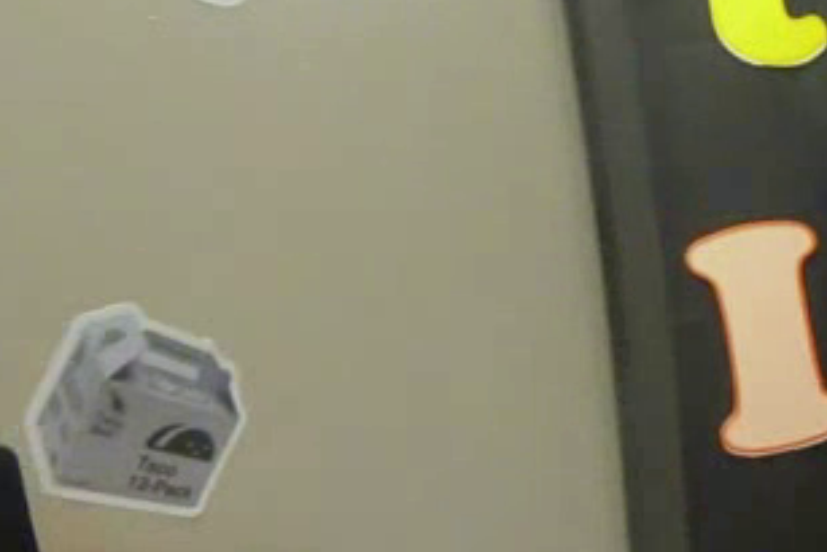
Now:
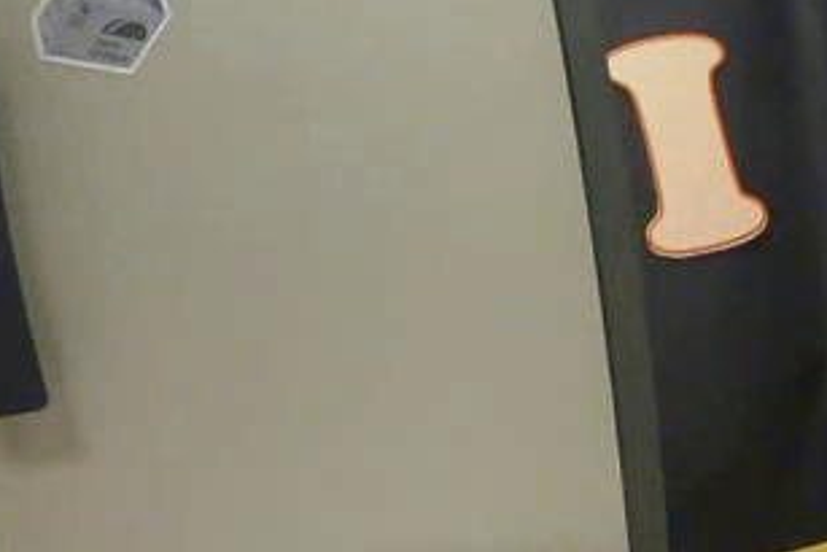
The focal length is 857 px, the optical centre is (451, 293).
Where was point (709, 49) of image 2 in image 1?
[801, 237]
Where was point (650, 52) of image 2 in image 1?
[737, 241]
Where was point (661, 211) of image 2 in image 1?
[737, 409]
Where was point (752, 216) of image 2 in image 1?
out of view
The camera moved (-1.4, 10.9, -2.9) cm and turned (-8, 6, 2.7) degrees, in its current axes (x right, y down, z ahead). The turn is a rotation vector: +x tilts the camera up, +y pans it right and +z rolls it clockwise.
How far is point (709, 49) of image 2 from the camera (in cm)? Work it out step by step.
Same point in image 1: (801, 237)
Lens distortion: too large to triangulate
Depth ≈ 102.3 cm
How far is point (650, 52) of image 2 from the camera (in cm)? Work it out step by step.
Same point in image 1: (737, 241)
Lens distortion: too large to triangulate
Depth ≈ 98.7 cm
